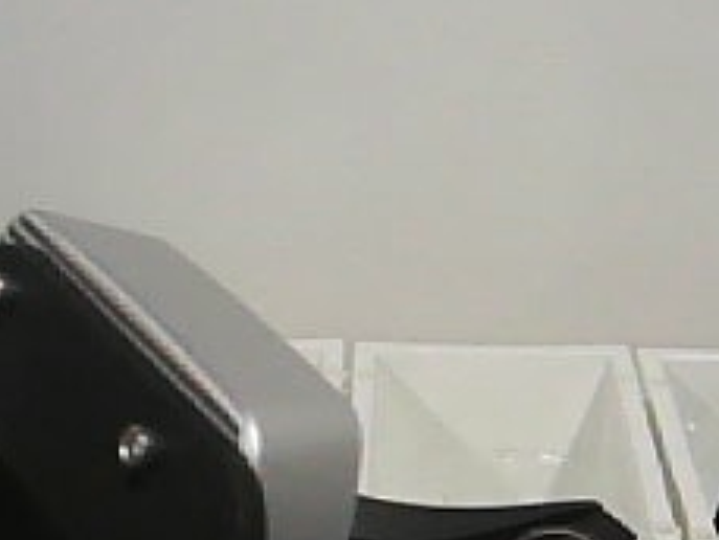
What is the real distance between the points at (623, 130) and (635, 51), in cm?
4.5
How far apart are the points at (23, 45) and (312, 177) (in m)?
0.177
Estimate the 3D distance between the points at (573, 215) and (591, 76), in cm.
8.3
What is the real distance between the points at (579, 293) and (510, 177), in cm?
8.3
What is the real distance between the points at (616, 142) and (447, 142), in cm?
9.6
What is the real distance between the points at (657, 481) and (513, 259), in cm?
20.2
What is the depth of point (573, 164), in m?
0.881
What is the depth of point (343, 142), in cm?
88.1
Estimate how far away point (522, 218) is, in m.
0.895
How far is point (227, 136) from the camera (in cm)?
87.8
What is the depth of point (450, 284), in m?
0.912
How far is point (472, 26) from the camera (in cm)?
84.9
